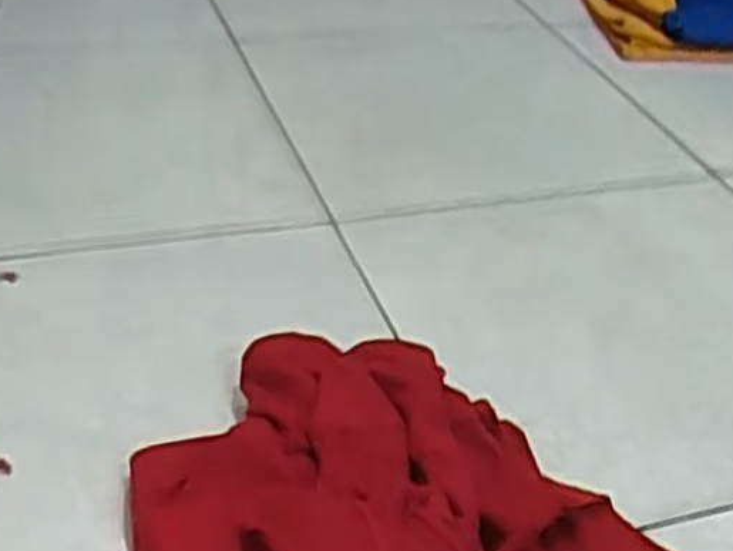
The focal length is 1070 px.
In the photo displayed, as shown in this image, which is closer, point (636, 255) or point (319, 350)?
point (319, 350)

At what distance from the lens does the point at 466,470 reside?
0.622m

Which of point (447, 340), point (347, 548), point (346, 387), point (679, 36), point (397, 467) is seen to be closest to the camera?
point (347, 548)

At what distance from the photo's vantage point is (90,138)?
1.083m

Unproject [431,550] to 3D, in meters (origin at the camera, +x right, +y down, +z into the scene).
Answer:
(0.035, 0.146, 0.562)

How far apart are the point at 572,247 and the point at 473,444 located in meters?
0.263

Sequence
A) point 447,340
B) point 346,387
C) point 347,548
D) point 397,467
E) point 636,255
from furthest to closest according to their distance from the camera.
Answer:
point 636,255
point 447,340
point 346,387
point 397,467
point 347,548

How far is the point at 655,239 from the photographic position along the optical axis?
0.850m

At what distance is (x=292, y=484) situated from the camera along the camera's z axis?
601 mm

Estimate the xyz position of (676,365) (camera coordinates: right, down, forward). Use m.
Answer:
(0.216, 0.062, 0.730)

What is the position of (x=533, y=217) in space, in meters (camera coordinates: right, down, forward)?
(0.142, -0.050, 0.909)

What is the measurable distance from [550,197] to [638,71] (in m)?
0.223

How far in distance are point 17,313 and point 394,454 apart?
1.113 feet

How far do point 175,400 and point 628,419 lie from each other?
0.301 metres

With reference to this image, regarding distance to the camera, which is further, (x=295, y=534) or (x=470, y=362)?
(x=470, y=362)

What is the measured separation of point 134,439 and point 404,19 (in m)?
0.612

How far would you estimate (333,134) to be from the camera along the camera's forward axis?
1060 millimetres

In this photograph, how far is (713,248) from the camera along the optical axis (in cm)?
83.9

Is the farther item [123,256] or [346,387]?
[123,256]

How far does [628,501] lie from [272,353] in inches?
9.84

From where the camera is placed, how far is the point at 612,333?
29.68 inches

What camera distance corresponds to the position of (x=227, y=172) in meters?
1.085

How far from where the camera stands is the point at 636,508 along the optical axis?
650 mm
